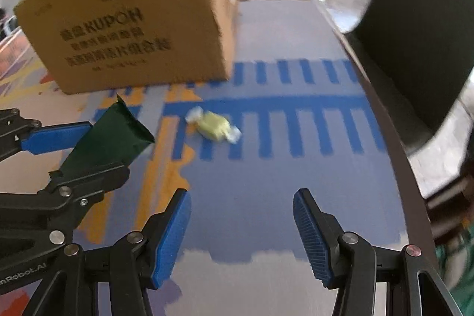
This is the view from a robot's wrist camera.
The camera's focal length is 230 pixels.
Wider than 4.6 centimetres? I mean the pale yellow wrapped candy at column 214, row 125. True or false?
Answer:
false
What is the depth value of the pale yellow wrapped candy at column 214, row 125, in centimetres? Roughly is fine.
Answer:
around 18 centimetres
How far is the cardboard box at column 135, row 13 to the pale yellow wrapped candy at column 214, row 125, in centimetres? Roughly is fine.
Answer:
around 11 centimetres
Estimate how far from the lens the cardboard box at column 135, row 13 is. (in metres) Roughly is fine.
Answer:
around 0.15 metres
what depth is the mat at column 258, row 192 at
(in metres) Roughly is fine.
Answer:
around 0.15 metres
